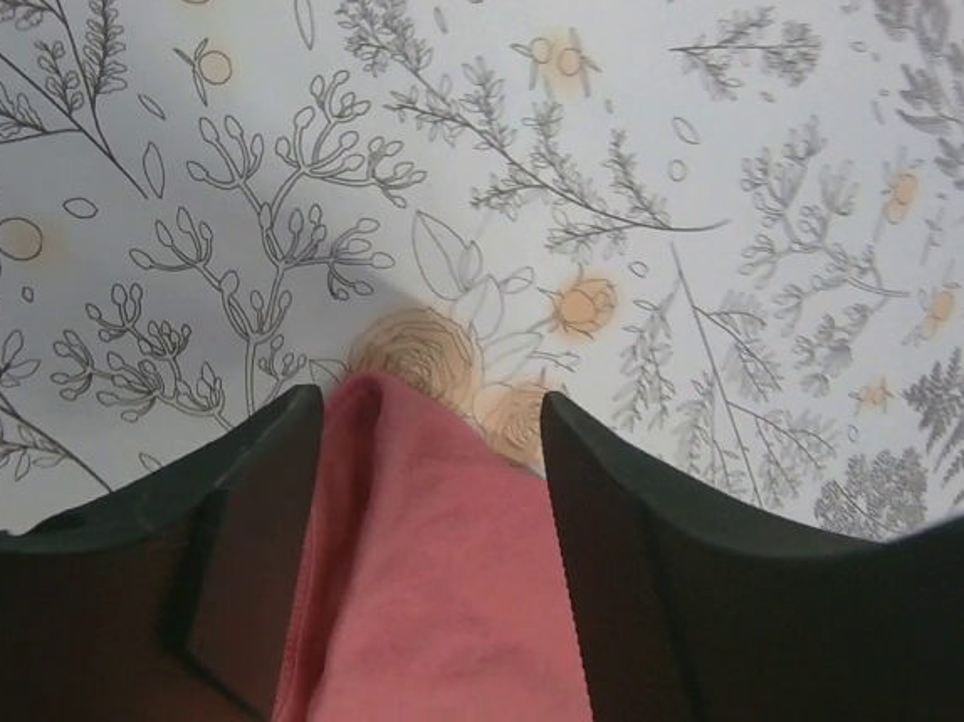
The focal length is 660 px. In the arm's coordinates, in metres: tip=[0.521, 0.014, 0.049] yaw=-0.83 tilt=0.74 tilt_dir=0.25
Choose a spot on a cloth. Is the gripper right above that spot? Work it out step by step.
Cloth: pixel (432, 613)
Where the gripper would land: (385, 370)
Error right in the picture: about 0.012 m
Error up in the picture: about -0.076 m
Picture right, in the arm's axes = (cos(yaw), sin(yaw)) = (cos(-0.83), sin(-0.83)) = (0.675, -0.738)
Picture up, in the arm's axes = (-sin(yaw), cos(yaw)) = (0.738, 0.675)
Move = error right * picture right + error up * picture up = 0.012 * (0.675, -0.738) + (-0.076) * (0.738, 0.675) = (-0.048, -0.060) m
Target = tip + move = (0.521, 0.014) + (-0.048, -0.060) = (0.473, -0.046) m
Distance to move = sqrt((-0.048)^2 + (-0.060)^2) = 0.077 m
Lined up (within 0.02 m)? 0.077 >= 0.02, so no
